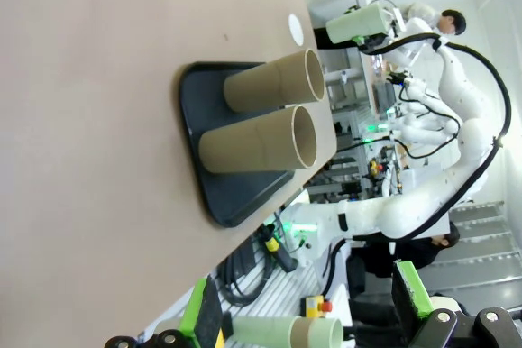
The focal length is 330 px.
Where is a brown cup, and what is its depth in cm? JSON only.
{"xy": [270, 81], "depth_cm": 49.8}
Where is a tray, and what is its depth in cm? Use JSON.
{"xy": [204, 114], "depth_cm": 49.6}
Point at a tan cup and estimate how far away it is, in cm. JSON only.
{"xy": [257, 142], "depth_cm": 41.9}
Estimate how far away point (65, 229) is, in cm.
26.5
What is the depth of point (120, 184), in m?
0.338
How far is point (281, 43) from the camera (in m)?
0.818
